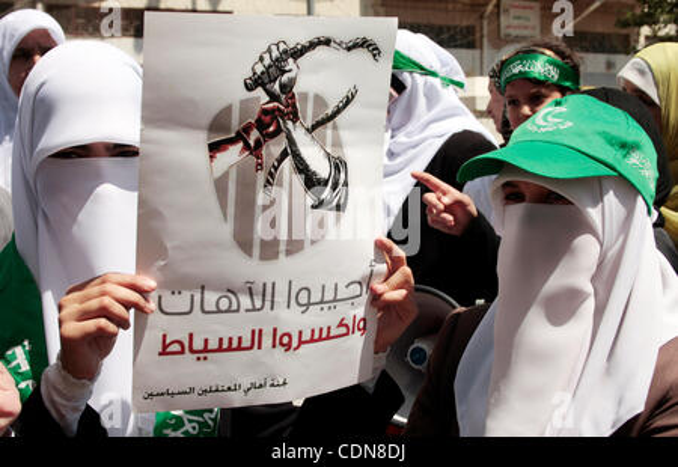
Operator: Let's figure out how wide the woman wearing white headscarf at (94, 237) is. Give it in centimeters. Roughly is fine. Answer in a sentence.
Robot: The woman wearing white headscarf at (94, 237) is roughly 46 centimetres across.
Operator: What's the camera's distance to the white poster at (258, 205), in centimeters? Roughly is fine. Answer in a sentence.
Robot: In this image, the depth of the white poster at (258, 205) is roughly 121 centimetres.
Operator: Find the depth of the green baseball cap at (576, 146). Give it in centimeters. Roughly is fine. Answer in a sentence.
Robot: The green baseball cap at (576, 146) lies at roughly 130 centimetres from the camera.
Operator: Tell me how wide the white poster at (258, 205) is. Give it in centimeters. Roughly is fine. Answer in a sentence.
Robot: The white poster at (258, 205) has a width of 27 centimetres.
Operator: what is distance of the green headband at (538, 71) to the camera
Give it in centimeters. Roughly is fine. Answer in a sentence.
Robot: The depth at the green headband at (538, 71) is 216 centimetres.
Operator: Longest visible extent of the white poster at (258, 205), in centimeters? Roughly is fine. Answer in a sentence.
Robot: Measured along its longest side, the white poster at (258, 205) is about 43 centimetres.
